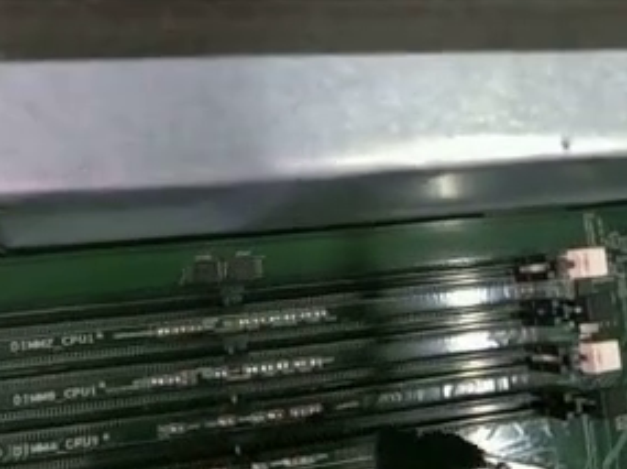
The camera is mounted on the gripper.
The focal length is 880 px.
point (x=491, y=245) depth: 20 cm
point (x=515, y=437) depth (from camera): 20 cm
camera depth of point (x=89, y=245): 19 cm
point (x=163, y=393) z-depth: 19 cm
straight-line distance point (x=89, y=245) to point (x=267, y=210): 4 cm
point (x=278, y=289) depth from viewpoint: 19 cm
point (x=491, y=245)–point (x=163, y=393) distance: 8 cm
